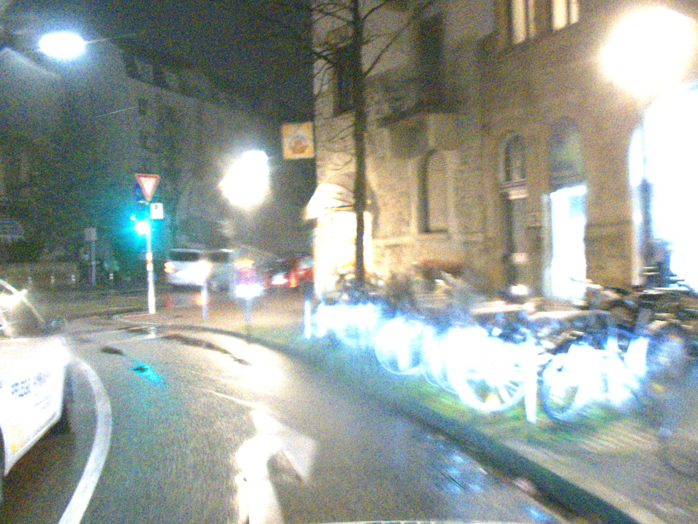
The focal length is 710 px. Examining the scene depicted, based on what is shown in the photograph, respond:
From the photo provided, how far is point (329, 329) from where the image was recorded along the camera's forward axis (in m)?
11.4

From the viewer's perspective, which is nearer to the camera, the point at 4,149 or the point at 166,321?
the point at 166,321

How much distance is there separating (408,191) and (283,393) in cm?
1076

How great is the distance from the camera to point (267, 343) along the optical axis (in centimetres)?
1252

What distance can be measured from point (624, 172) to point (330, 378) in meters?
6.37

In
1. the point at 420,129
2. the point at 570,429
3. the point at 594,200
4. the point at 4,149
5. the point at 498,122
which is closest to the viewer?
the point at 570,429

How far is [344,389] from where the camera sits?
28.0 feet

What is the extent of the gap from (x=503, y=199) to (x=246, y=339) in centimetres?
628

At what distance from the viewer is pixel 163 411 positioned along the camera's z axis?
7.34 metres

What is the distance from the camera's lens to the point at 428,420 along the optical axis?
6.78 m

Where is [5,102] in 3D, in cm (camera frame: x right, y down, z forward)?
(-2371, -1049, 5036)

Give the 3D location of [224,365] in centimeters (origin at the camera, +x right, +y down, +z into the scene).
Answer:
(-182, 145, 1056)

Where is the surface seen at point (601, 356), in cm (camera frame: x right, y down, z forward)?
(217, 77, 603)

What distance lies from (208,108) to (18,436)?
70.0 m

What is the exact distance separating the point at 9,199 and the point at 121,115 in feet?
54.5

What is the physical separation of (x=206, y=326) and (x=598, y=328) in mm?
11436

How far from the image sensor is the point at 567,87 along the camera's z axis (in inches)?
524

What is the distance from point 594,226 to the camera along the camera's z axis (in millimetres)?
12726

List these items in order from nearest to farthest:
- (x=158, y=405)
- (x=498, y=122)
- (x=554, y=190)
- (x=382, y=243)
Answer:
(x=158, y=405) → (x=554, y=190) → (x=498, y=122) → (x=382, y=243)

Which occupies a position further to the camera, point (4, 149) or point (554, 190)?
point (4, 149)

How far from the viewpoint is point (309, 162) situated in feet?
71.1

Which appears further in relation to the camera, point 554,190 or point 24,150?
point 24,150

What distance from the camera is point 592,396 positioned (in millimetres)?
6124
